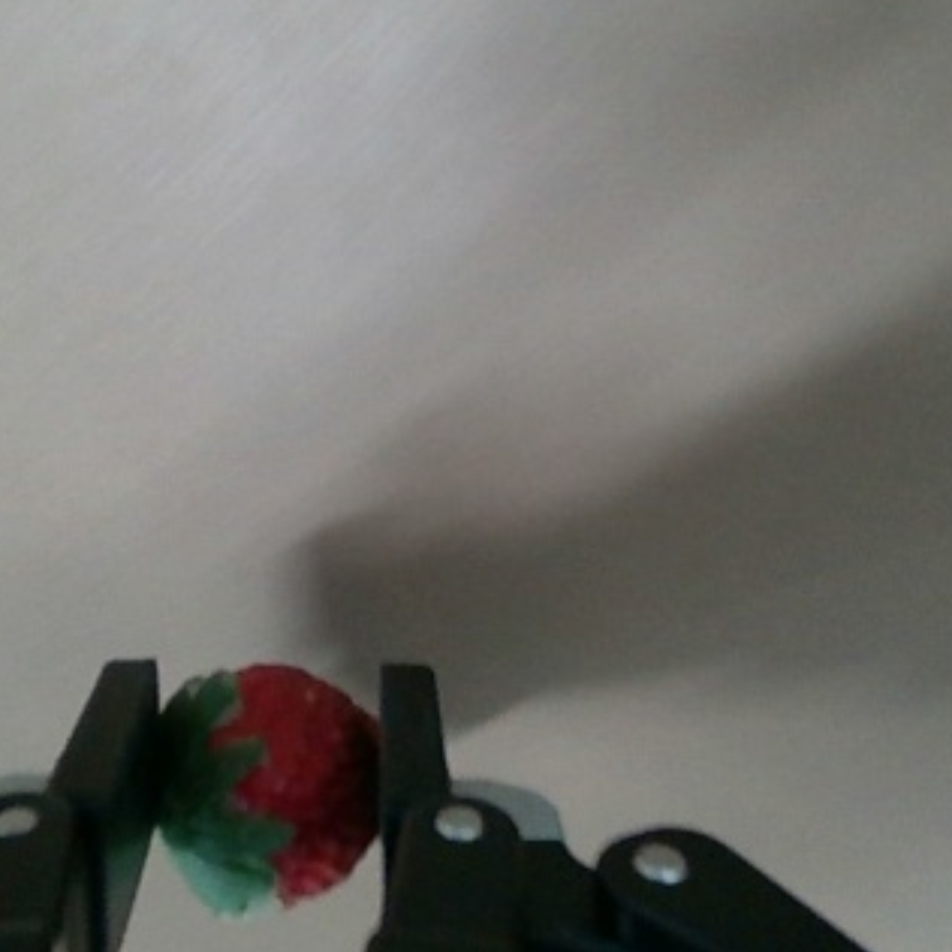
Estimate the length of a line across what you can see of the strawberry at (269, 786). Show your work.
Physical span ≈ 2.7 cm
Opposite edges: (269, 664), (269, 899)
Span in the image = 899 - 664 = 235 px
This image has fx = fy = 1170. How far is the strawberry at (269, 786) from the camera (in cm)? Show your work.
Depth = focal length · physical span / span in the image = 1170 · 2.7 / 235 = 13.4 cm
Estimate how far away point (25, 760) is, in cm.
20.3
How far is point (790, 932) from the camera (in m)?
0.100
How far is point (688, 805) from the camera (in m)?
0.170
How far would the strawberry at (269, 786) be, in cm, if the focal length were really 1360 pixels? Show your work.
Depth = focal length · physical span / span in the image = 1360 · 2.7 / 235 = 15.6 cm
